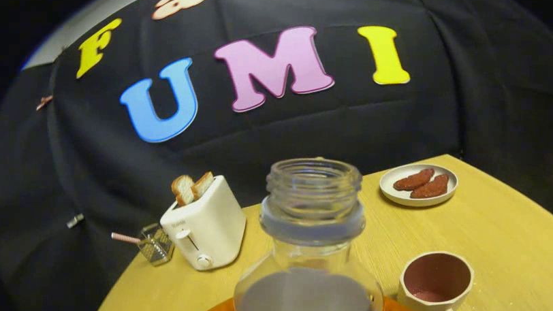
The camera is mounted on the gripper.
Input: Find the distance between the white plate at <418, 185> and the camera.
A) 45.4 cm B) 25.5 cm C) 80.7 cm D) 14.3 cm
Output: A
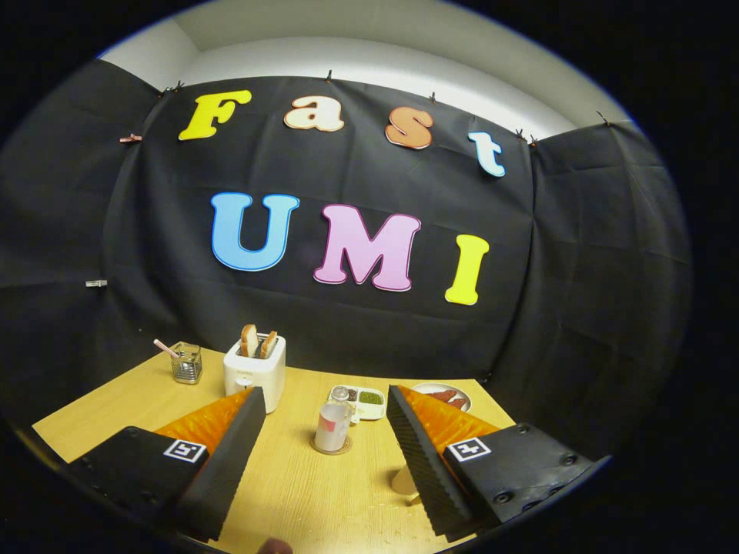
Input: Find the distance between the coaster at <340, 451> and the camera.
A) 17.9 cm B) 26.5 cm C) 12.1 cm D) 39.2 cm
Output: D
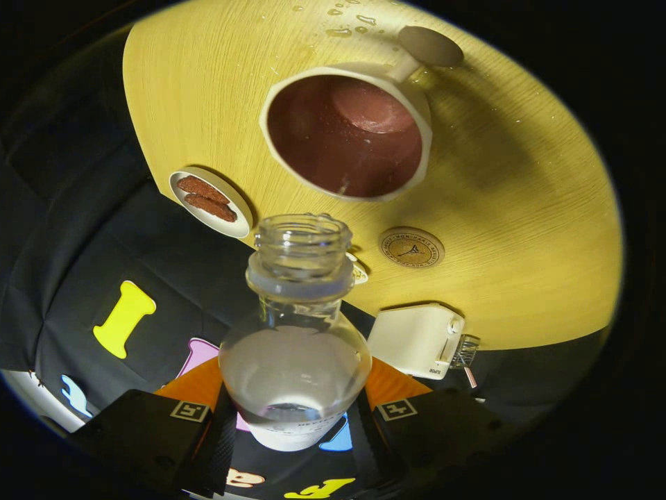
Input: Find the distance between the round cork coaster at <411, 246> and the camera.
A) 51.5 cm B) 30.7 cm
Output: B
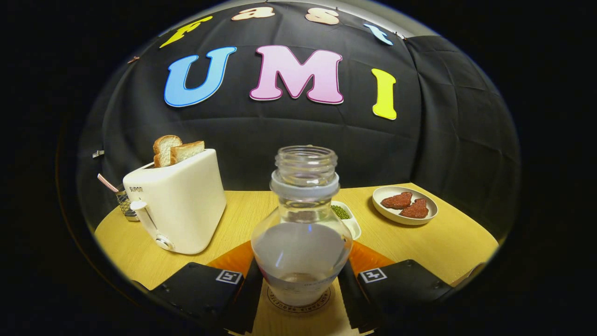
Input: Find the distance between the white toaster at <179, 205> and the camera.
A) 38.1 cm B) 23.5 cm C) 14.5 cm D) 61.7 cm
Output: C
